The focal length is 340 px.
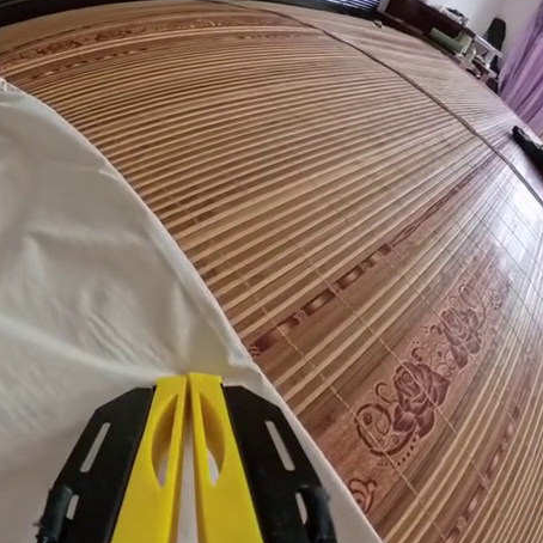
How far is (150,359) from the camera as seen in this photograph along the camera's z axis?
0.15m

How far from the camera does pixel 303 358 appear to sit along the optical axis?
7.63 inches

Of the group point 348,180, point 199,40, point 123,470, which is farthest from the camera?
point 199,40

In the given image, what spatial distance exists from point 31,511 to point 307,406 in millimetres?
148

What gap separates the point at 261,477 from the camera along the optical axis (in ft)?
0.23

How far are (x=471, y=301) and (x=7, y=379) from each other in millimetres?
343

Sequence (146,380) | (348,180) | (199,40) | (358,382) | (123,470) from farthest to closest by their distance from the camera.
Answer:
(199,40) > (348,180) > (358,382) > (146,380) > (123,470)

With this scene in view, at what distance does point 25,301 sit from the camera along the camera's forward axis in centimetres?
14.1

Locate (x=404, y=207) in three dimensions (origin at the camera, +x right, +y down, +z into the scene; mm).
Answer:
(129, -63, 321)

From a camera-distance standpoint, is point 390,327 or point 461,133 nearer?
point 390,327

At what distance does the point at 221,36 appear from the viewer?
46.2cm

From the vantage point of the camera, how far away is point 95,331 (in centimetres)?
14.7

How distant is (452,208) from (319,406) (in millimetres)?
290

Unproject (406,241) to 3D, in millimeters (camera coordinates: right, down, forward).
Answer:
(117, -29, 292)

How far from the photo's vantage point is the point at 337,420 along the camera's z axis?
178 mm

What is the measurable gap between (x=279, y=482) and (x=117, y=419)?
47 mm

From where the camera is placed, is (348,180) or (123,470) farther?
(348,180)

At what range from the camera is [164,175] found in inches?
9.59

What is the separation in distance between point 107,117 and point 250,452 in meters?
0.30

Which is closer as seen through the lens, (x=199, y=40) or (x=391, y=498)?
(x=391, y=498)

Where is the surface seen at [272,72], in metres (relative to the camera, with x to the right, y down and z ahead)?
(0.012, -0.260, 0.415)

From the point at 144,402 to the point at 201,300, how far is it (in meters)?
0.09

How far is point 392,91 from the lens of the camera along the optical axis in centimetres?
52.7
